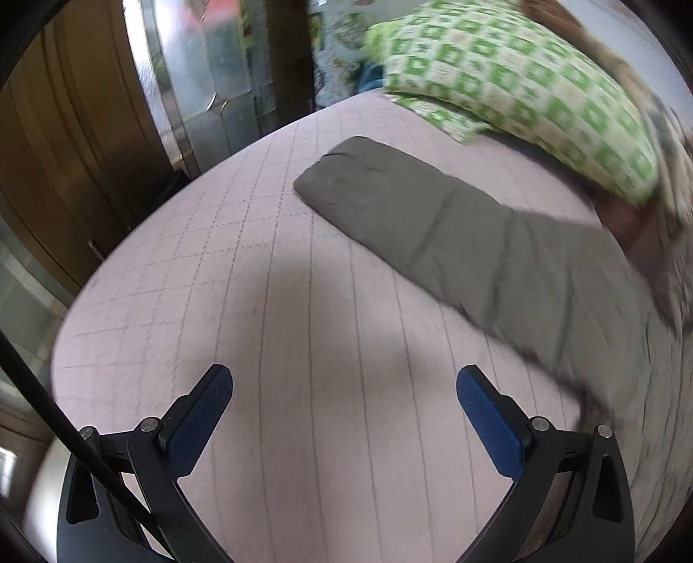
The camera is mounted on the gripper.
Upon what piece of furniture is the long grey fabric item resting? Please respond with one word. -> Bed
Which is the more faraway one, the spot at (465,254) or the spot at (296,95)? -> The spot at (296,95).
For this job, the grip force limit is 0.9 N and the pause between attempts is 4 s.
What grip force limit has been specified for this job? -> The specified grip force limit is 0.9 N.
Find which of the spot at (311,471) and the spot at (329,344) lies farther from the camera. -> The spot at (329,344).
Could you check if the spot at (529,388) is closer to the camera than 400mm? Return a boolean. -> True
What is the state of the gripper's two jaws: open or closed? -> Open, with the jaws apart
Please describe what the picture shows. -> A gripper with two blue-padded jaws is held open over a pale pink quilted mattress, on which lie a long grey fabric item and a green-and-white checked pillow.
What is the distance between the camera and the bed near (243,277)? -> 220mm.
